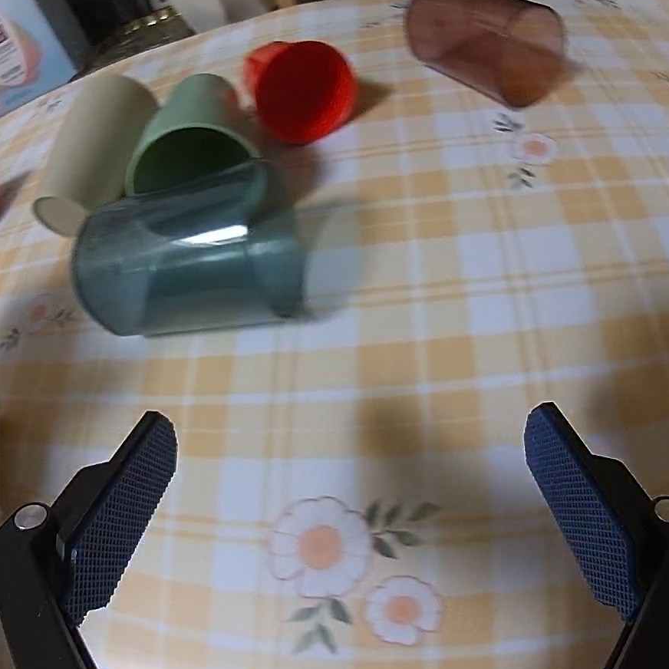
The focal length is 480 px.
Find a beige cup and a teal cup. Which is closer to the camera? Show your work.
Beige cup: pixel (113, 110), depth ≈ 27.1 cm
Teal cup: pixel (206, 252), depth ≈ 17.3 cm
Comparison: 17.3 < 27.1
Closer: teal cup
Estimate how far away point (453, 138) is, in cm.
26.5
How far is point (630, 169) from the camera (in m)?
0.23
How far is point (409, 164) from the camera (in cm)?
25.9
